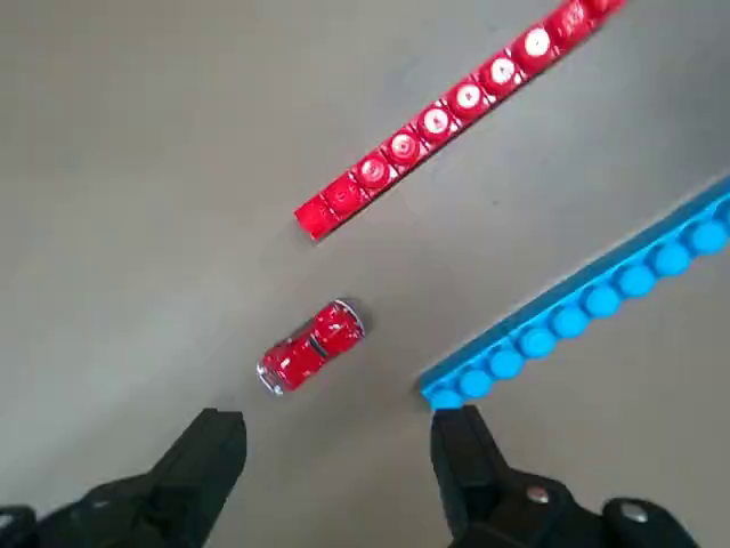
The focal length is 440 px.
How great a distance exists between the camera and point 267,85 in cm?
40.2

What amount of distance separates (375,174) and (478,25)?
16.0 cm

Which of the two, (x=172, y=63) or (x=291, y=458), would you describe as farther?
(x=291, y=458)

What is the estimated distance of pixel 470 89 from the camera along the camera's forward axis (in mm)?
343

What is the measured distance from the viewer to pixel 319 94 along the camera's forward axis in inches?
15.74

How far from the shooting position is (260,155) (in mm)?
414

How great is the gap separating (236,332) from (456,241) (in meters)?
0.238

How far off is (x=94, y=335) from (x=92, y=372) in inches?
1.69

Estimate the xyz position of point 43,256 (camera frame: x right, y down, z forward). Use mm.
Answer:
(-335, -23, 451)

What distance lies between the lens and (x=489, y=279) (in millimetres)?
418

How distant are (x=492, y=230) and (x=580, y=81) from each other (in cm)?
14.7

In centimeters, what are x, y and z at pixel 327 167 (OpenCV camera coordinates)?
(-3.8, -10.4, 41.1)

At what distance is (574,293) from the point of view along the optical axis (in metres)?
0.377

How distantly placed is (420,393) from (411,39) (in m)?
0.331

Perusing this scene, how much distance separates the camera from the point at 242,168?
16.45 inches

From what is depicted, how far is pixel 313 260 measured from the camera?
0.429 meters

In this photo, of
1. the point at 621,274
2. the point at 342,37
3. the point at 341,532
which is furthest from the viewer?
the point at 341,532

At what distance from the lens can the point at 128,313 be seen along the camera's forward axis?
1.494 feet

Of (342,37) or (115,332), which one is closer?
(342,37)

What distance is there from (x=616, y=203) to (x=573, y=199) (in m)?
0.039

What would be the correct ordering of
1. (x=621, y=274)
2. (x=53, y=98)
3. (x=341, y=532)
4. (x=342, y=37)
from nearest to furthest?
(x=621, y=274), (x=342, y=37), (x=53, y=98), (x=341, y=532)

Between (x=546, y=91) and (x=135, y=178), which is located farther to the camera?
(x=135, y=178)

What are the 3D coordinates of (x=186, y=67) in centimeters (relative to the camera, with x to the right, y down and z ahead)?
(-16.8, -19.5, 40.5)
